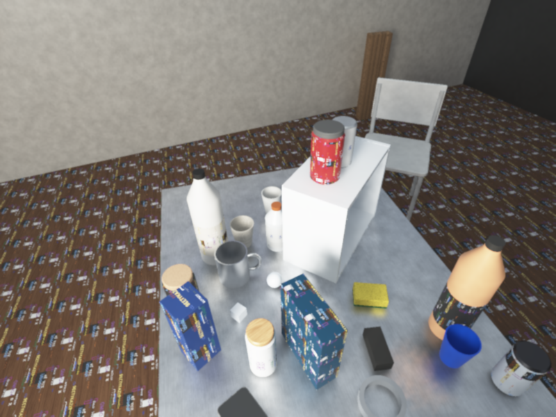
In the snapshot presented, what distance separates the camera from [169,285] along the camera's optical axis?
807 millimetres

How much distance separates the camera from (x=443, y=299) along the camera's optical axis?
0.767 metres

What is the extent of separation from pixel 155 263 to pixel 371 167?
65.51 inches

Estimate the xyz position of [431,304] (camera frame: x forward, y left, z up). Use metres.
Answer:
(0.894, -0.410, -0.256)

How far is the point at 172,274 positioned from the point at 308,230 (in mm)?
364

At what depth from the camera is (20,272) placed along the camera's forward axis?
2.092 metres

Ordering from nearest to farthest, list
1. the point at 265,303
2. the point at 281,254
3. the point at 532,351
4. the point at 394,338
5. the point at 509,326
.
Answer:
the point at 532,351 → the point at 394,338 → the point at 265,303 → the point at 281,254 → the point at 509,326

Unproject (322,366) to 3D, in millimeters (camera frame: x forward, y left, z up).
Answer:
(669, -90, -317)

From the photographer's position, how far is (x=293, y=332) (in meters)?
0.739

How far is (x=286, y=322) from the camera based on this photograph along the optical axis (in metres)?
0.761

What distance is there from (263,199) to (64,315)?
1.479m

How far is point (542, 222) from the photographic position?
233.3cm

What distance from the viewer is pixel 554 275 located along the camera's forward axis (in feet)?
6.512

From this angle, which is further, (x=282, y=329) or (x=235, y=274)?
(x=235, y=274)

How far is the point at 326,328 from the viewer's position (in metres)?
0.625

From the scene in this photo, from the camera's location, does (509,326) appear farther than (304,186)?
Yes

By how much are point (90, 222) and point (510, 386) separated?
2545 mm
